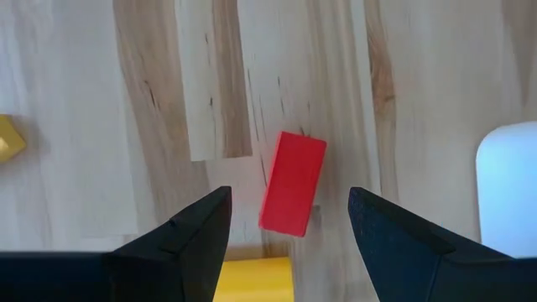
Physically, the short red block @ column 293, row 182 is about six centimetres in length.
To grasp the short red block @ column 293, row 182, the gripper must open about three centimetres.
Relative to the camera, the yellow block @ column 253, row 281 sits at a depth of seventeen centimetres.
